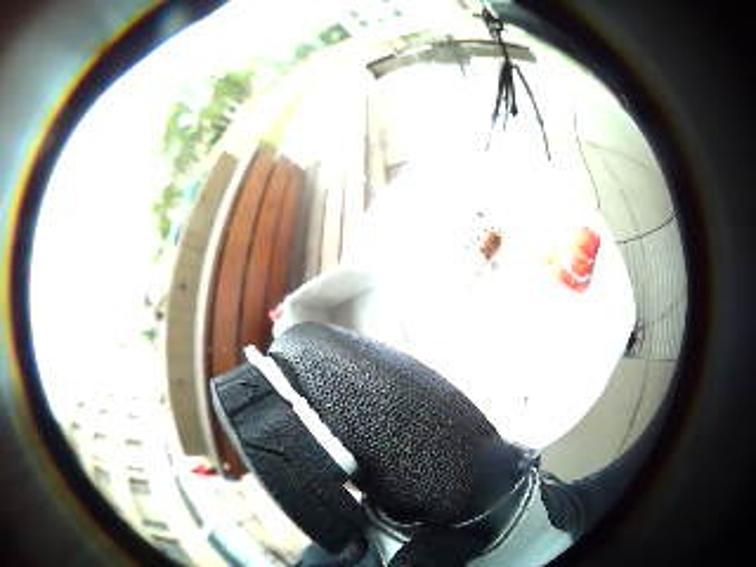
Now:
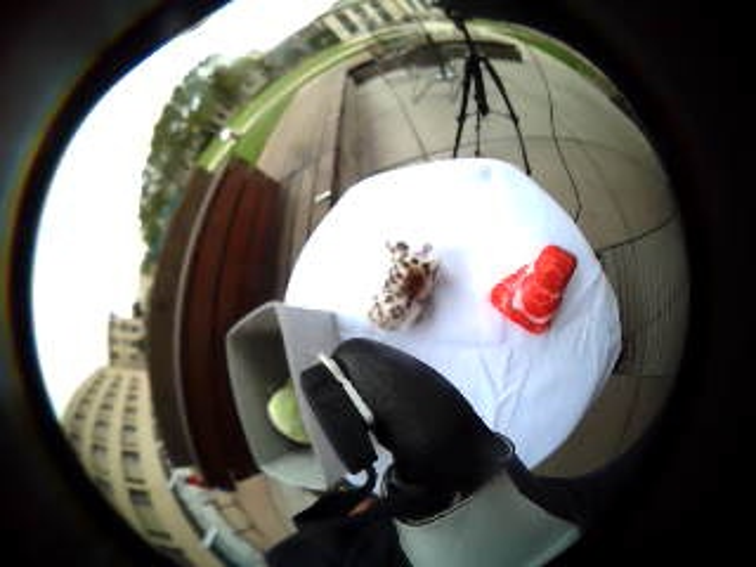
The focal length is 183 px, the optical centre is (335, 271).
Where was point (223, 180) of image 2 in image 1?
[252, 163]
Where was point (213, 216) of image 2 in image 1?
[243, 196]
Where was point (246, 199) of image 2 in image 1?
[275, 183]
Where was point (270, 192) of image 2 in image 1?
[297, 177]
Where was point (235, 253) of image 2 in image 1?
[264, 235]
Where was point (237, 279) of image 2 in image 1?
[266, 261]
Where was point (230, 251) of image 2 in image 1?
[260, 232]
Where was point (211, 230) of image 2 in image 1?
[241, 210]
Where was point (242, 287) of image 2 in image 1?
[271, 268]
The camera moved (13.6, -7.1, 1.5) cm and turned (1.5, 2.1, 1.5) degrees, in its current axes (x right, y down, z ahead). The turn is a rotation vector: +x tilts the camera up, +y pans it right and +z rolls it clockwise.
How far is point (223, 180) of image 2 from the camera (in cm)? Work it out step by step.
Same point in image 1: (252, 163)
Lens distortion: too large to triangulate
Depth: about 100.8 cm
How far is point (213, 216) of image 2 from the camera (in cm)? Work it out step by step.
Same point in image 1: (243, 196)
Lens distortion: too large to triangulate
Depth: about 93.8 cm
